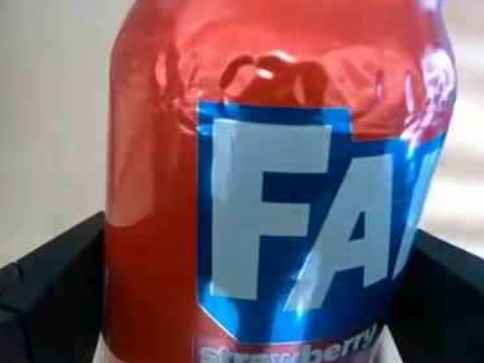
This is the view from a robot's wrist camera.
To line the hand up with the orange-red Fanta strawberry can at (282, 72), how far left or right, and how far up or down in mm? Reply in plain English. It needs 1mm to the right and 46mm up.
